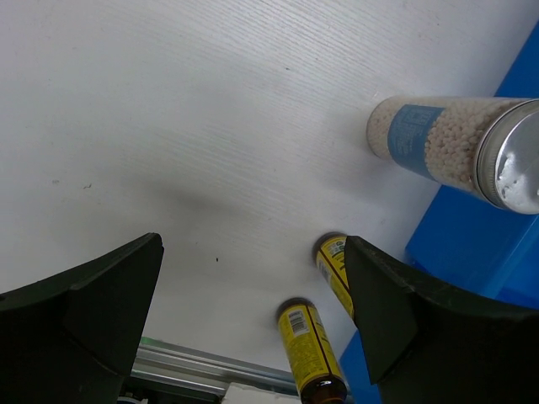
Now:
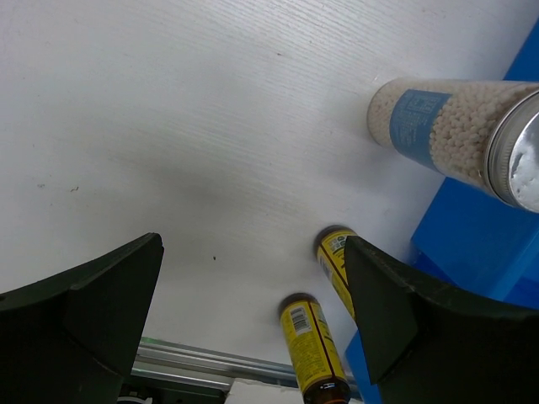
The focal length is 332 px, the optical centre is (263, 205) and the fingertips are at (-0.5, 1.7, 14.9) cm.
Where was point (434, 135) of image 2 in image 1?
[429, 144]
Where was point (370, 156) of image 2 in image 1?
[369, 166]
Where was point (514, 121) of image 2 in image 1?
[499, 130]
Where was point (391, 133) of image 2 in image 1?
[389, 144]
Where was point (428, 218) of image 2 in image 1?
[422, 227]
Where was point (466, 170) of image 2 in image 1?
[457, 175]
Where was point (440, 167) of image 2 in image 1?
[434, 173]
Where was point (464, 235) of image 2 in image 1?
[456, 241]
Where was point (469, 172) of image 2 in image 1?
[460, 177]
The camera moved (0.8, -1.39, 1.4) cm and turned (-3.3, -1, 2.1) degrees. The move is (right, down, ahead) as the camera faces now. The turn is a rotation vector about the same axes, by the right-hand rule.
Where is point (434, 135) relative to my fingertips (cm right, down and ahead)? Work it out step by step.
In image 1: (429, 144)
Lens distortion: small
With the camera's turn undone = (429, 144) rotated by (3.3, 1, -2.1) degrees = (436, 117)
Disparity in y = 117 - 135 = -18 px
Pixels from centre = 117 - 205 = -88 px
Depth = (focal length × move down - pixels from centre × move ahead) / disparity = (332 × (-1.39) - (-88) × 1.4) / (-18) = (-461.48 - (-123.2)) / (-18) = -338.28 / (-18) = 18.8 cm
Right of the camera = (x - centre x) × depth / focal length = (434 - 263) × 18.8 / 332 = 9.7 cm
Down from the camera = (y - centre y) × depth / focal length = (135 - 205) × 18.8 / 332 = -4.0 cm
From the fingertips = (right, down, depth) - fingertips = (9.7, -4.0, 18.8) - (-0.5, 1.7, 14.9) = (10.2, -5.7, 3.9) cm
Is that point where the fingertips would close? no
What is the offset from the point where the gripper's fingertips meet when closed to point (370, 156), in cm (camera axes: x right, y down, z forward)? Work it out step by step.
In image 1: (369, 166)
Lens distortion: small, but there's too little parallax to triangulate reliably
Depth by eye ≈ 29.1 cm
Right of the camera = (x - centre x) × depth / focal length = (370 - 263) × 29.1 / 332 = 9.4 cm
Down from the camera = (y - centre y) × depth / focal length = (156 - 205) × 29.1 / 332 = -4.3 cm
From the fingertips = (right, down, depth) - fingertips = (9.4, -4.3, 29.1) - (-0.5, 1.7, 14.9) = (9.9, -6.0, 14.2) cm
Is that point where the fingertips would close? no
